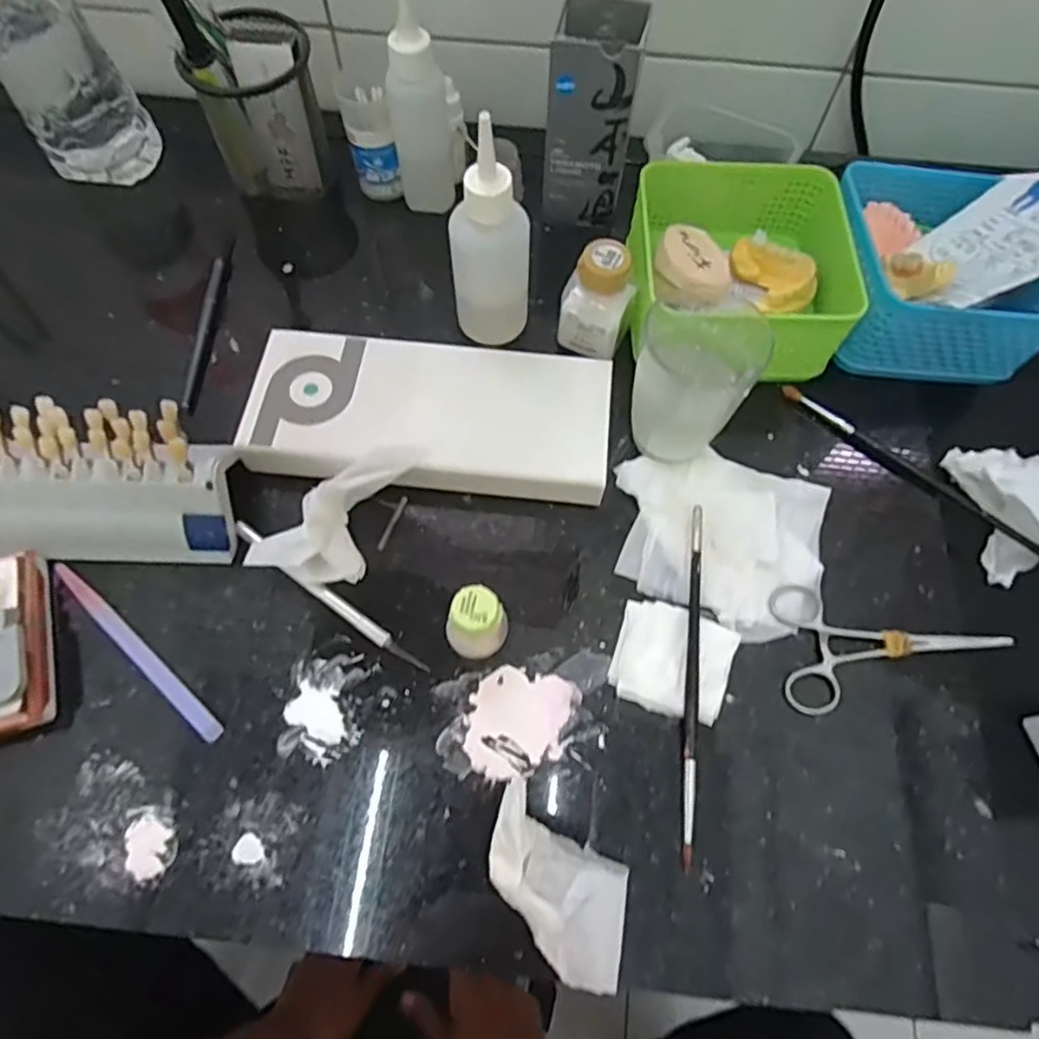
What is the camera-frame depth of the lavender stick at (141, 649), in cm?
35.5
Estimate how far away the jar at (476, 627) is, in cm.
34.8
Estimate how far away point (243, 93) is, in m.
0.45
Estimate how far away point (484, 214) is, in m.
0.37
